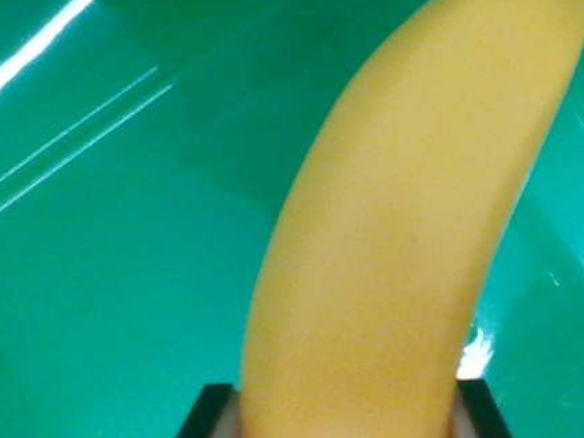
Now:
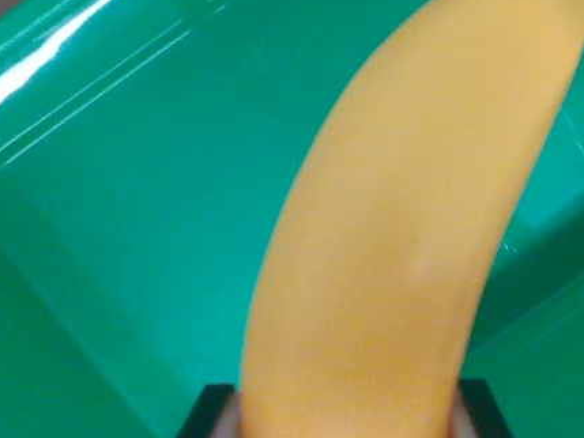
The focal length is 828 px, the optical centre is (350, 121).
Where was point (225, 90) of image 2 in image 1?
[223, 190]
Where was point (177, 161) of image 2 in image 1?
[142, 310]
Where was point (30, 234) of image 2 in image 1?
out of view
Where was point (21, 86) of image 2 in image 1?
out of view
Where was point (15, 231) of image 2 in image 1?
out of view
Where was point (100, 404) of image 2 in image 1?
out of view
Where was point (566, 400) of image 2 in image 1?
out of view
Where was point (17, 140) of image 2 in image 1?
out of view
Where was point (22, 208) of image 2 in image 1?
out of view
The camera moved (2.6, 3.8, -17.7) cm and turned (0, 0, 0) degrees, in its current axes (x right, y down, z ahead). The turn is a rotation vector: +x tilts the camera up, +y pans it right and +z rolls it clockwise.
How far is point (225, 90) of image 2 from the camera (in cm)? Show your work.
Match in image 1: (223, 190)
Lens distortion: small
With the camera's turn undone = (223, 190) rotated by (0, 0, 0) degrees = (223, 190)
Disparity in y = 190 − 90 = 100 px
Pixels from centre = 190 − 121 = 69 px
Depth = (focal length × move down − pixels from centre × move ahead) / disparity = (828 × 3.8 − 69 × (-17.7)) / 100 = (3146.4 − (-1221.3)) / 100 = 4367.7 / 100 = 43.7 cm
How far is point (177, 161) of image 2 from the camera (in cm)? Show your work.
Match in image 1: (142, 310)
Lens distortion: small
With the camera's turn undone = (142, 310) rotated by (0, 0, 0) degrees = (142, 310)
Disparity in y = 310 − 161 = 149 px
Pixels from centre = 310 − 121 = 189 px
Depth = (focal length × move down − pixels from centre × move ahead) / disparity = (828 × 3.8 − 189 × (-17.7)) / 149 = (3146.4 − (-3345.3)) / 149 = 6491.7 / 149 = 43.6 cm
